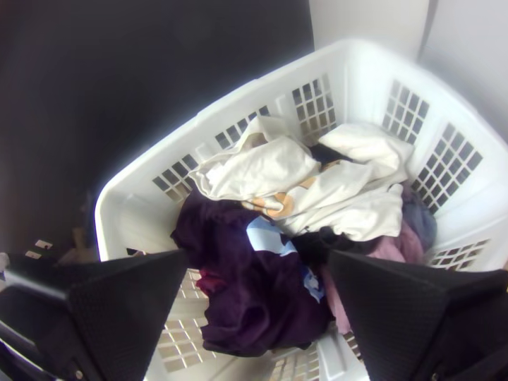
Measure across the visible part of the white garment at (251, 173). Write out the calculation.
Real size ~ 15.8 cm
Edges: (221, 199), (294, 138)
Apparent size = sqrt((294 - 221)**2 + (199 - 138)**2) = 95 px
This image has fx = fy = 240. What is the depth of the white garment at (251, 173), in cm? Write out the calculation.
Distance from the camera = focal length * real size / apparent size = 240 * 15.8 / 95 = 39.9 cm
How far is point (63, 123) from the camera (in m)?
0.65
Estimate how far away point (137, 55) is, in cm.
65.9
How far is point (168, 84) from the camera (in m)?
0.82
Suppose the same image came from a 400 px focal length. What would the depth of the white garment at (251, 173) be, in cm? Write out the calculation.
Distance from the camera = focal length * real size / apparent size = 400 * 15.8 / 95 = 66.5 cm
